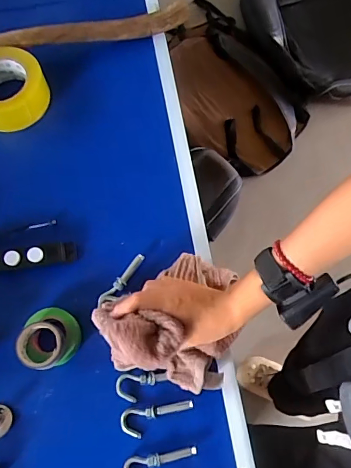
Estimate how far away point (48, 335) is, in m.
0.508
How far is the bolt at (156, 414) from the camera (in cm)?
50.8
